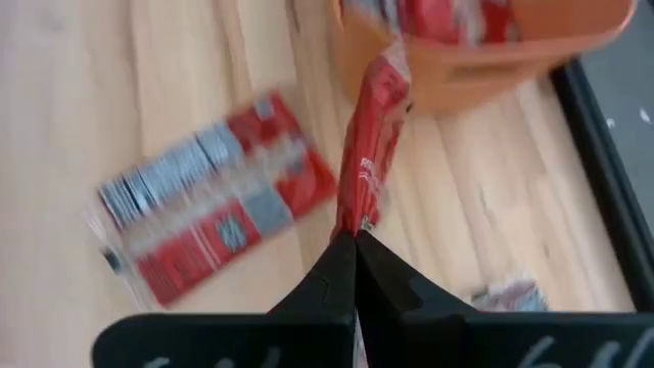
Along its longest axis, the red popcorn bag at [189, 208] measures 18.4 cm.
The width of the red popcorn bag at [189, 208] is 10.6 cm.
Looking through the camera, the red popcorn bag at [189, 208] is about 26.9 cm away.
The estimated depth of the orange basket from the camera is 21.7 cm.
